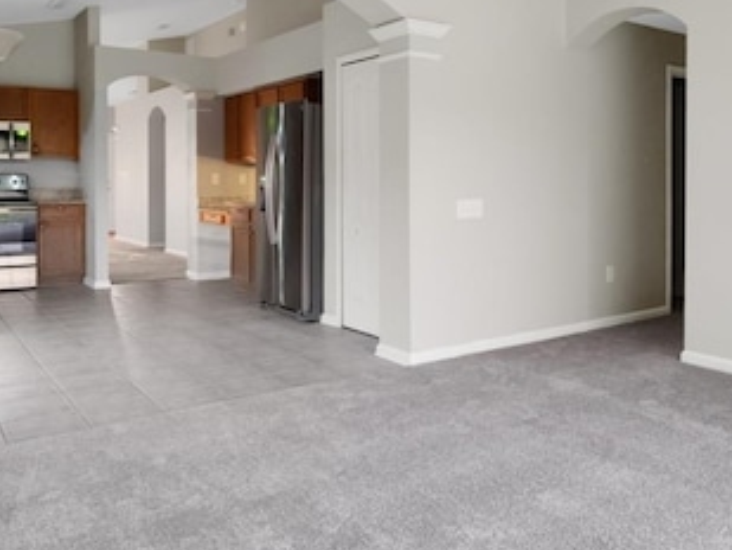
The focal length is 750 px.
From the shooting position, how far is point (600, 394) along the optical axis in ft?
13.2

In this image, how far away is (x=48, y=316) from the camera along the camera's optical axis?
22.0ft

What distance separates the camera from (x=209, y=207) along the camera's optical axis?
917 cm

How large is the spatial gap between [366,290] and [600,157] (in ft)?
6.59

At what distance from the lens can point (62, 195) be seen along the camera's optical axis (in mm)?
9133

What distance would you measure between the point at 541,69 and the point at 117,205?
11.3m

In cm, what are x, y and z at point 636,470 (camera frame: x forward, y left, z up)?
(302, -110, -78)

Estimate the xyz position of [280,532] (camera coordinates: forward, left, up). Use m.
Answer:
(2.64, 0.27, -0.85)

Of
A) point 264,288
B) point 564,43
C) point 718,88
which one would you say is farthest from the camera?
point 264,288

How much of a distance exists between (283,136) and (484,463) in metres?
3.69

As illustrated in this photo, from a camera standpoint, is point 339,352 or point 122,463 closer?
point 122,463

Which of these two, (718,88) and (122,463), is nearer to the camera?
(122,463)

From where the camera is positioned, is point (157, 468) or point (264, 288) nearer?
point (157, 468)

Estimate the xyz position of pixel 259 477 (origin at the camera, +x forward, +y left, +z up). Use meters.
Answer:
(3.10, 0.40, -0.78)

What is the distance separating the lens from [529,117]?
4970 millimetres

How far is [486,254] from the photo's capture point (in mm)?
4917

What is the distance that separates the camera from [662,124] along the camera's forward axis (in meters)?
5.81

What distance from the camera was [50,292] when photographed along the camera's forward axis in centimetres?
816

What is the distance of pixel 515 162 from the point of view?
195 inches

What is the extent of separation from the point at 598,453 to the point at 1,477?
243 cm

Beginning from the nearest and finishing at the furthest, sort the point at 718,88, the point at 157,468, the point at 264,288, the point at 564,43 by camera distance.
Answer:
1. the point at 157,468
2. the point at 718,88
3. the point at 564,43
4. the point at 264,288

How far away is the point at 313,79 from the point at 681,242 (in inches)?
146

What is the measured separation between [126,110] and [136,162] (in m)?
1.21
